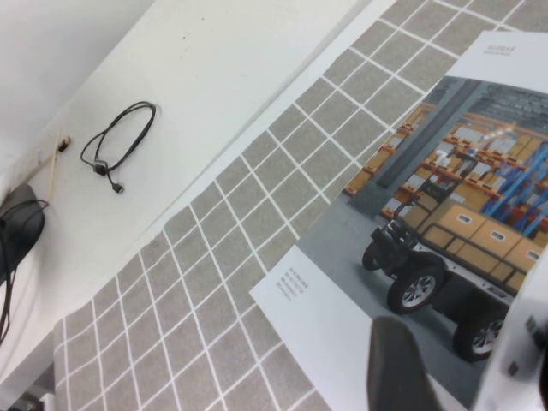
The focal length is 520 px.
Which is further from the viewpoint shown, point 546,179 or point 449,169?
point 449,169

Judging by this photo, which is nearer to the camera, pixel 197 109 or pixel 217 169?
pixel 217 169

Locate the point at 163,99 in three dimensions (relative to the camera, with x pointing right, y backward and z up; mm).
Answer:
(-155, -747, 169)

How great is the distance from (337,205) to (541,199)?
6.12 inches

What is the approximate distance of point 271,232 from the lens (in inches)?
18.16

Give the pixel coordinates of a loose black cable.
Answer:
(116, 145)

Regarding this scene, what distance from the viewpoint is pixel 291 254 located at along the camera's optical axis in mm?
420

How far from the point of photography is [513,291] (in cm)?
28.2

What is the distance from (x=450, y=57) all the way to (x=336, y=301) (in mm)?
237

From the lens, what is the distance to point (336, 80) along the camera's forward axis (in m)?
0.525

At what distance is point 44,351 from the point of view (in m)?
0.579

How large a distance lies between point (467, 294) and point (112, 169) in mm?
547

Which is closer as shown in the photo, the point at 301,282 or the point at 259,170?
the point at 301,282

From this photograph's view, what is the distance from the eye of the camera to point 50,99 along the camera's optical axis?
1.026 metres

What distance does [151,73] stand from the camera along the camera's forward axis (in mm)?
827

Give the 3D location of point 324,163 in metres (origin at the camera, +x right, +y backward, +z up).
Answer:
(0.047, -0.467, 0.048)

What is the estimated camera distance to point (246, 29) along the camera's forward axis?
710 mm

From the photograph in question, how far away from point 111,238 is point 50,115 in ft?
1.782
